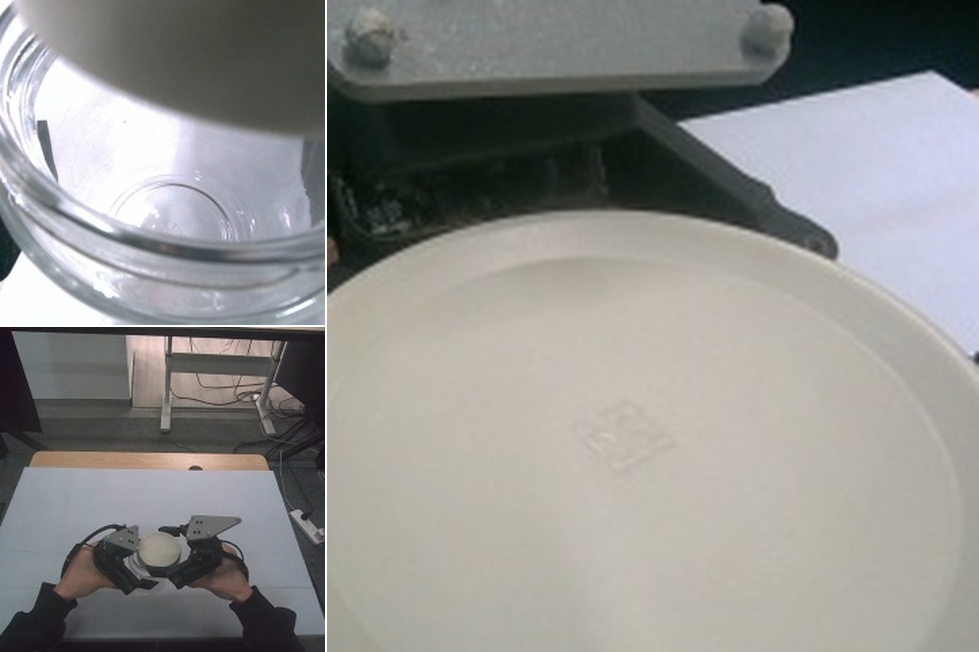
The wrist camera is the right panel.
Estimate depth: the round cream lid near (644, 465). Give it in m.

0.075

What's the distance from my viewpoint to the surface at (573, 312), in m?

0.087

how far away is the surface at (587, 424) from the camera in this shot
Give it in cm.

7.7

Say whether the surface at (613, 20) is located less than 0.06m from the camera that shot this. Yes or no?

No.

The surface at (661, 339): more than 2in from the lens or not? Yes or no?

Yes.

